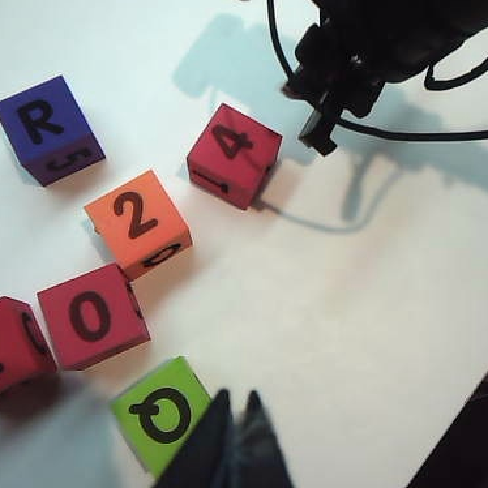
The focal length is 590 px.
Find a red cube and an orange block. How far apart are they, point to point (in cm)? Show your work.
Red cube: at (90, 311), depth ~ 37.3 cm
Orange block: at (136, 219), depth ~ 39.3 cm
Difference across the image ~ 6.0 cm
Depth difference = 39.3 - 37.3 = 2.0 cm
Total distance = sqrt(difference across the image**2 + depth difference**2) = sqrt(6.0**2 + 2.0**2) = 6.3 cm
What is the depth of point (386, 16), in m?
0.312
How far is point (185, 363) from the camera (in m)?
0.371
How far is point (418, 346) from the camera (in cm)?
43.9
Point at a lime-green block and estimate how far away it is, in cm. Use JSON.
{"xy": [159, 409], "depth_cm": 36.0}
